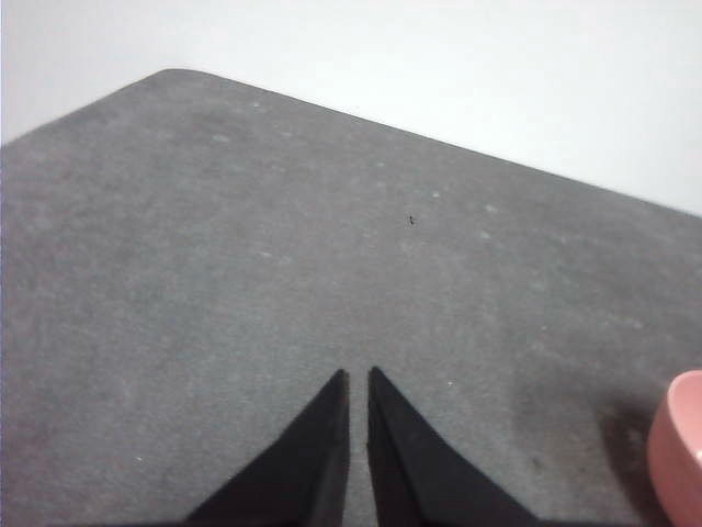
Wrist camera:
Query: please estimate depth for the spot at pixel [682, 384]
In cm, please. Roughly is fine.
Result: 27
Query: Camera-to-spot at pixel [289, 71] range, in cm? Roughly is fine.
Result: 67
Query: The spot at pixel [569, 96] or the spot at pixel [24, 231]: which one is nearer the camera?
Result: spot at pixel [24, 231]
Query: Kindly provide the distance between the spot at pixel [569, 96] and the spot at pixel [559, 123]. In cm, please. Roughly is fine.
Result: 4
